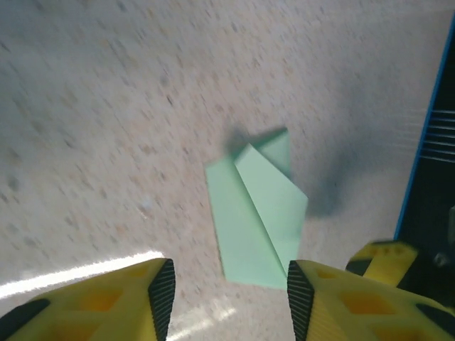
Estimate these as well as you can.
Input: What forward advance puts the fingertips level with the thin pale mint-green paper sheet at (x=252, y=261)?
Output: 11.8 centimetres
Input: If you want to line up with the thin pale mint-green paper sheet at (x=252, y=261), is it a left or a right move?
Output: right
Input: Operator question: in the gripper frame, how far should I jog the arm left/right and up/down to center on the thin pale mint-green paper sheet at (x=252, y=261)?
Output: 1.9 centimetres to the right, 11.4 centimetres down
